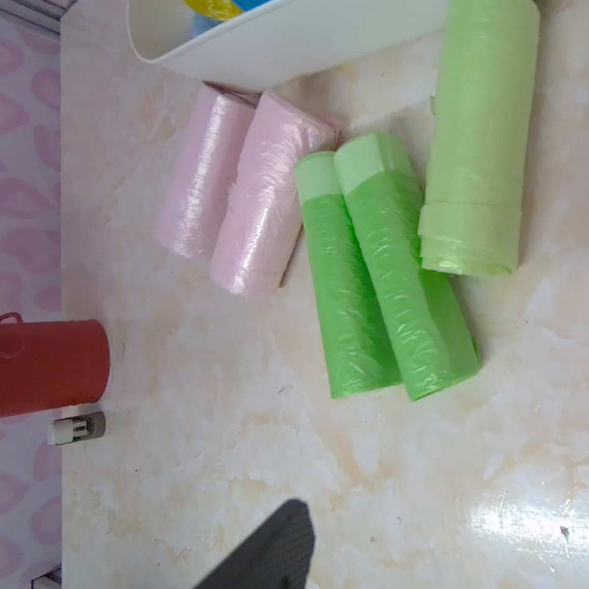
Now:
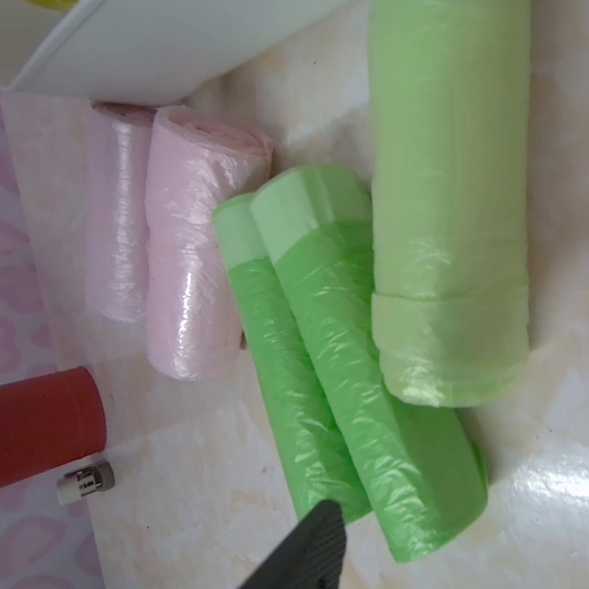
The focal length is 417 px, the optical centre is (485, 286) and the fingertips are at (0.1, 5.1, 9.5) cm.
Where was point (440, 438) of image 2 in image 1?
[452, 318]
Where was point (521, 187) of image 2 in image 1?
[523, 151]
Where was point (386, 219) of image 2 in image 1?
[441, 155]
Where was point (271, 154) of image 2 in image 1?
[339, 133]
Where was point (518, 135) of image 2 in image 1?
[525, 119]
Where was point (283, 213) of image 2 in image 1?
[359, 160]
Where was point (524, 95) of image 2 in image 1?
[530, 98]
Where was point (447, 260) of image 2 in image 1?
[477, 180]
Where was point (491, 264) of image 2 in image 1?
[503, 189]
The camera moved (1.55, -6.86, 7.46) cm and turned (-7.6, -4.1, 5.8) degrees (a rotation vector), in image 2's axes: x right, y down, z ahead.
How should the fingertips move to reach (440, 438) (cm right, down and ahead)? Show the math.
In image 1: (452, 318)
Lens distortion: small
Without the rotation = (452, 318) rotated by (7.6, 4.1, -5.8) degrees = (483, 264)
Parallax in y = 264 - 438 = -174 px
Pixels from centre = 264 - 286 = -22 px
Depth = (focal length * move down - pixels from centre * move ahead) / parallax = (417 * (-6.86) - (-22) * 7.46) / (-174) = (-2860.62 - (-164.12)) / (-174) = -2696.5 / (-174) = 15.5 cm
Right of the camera ~ -1.7 cm
Down from the camera ~ 5.3 cm
From the fingertips = (right, down, depth) - fingertips = (-1.7, 5.3, 15.5) - (0.1, 5.1, 9.5) = (-1.8, 0.2, 6.0) cm
If I closed now, would that point be between the fingertips? no
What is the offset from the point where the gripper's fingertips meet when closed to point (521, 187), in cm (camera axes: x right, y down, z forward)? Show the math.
In image 1: (523, 151)
Lens distortion: small, but non-square pixels can throw off triangulation
Estimated depth ~ 13.5 cm
Right of the camera ~ 1.2 cm
Down from the camera ~ -3.0 cm
From the fingertips = (right, down, depth) - fingertips = (1.2, -3.0, 13.5) - (0.1, 5.1, 9.5) = (1.1, -8.1, 4.0) cm
If I closed now, would that point be between the fingertips? no
